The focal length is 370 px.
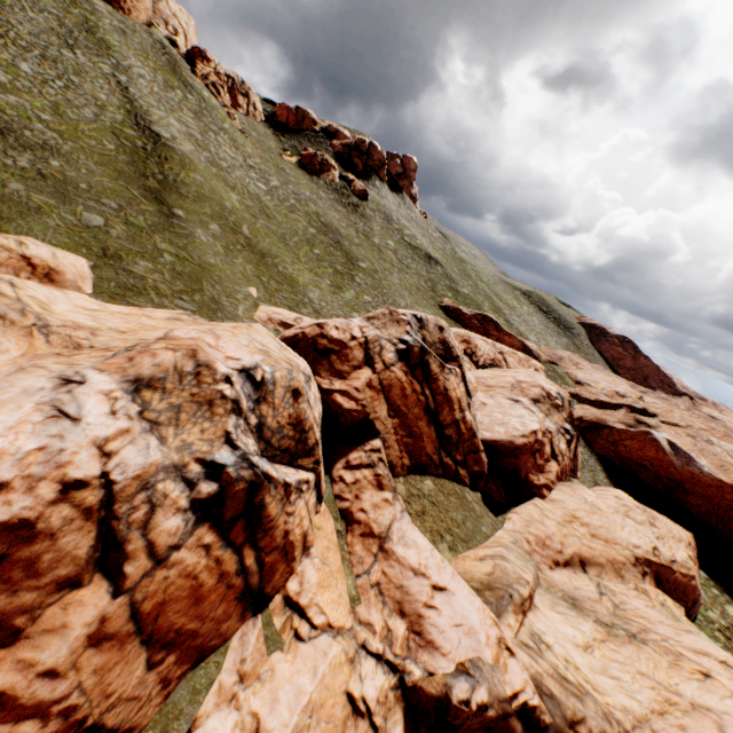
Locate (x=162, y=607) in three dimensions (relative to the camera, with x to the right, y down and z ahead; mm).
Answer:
(-5539, 6532, 9930)

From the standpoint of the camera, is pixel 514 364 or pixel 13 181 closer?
pixel 13 181

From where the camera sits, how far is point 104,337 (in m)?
14.8

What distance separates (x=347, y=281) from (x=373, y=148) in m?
40.4

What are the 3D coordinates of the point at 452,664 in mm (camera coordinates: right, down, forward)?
(3366, 11613, 14266)

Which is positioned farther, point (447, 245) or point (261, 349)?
point (447, 245)

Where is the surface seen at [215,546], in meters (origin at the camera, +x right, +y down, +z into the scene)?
(-4.65, 5.57, 11.31)

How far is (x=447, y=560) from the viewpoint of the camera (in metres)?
20.0

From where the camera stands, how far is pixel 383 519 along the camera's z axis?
18.6 m

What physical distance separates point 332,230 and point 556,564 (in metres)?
41.4

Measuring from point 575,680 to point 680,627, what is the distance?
1058cm

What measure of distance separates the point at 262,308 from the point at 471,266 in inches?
2323

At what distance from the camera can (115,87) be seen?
110ft

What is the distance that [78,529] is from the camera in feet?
28.8

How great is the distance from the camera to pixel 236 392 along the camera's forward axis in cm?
1298

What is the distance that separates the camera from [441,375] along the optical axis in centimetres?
2552

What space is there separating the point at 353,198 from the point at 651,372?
2850 inches

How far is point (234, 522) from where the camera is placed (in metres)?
11.8

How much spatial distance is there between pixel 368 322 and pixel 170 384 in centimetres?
1641

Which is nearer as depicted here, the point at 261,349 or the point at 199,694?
the point at 199,694

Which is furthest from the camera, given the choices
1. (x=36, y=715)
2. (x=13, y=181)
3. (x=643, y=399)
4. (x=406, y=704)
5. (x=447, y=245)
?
(x=447, y=245)

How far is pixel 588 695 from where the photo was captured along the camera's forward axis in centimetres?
1565

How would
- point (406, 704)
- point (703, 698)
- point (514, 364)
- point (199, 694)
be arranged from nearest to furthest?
point (199, 694)
point (406, 704)
point (703, 698)
point (514, 364)
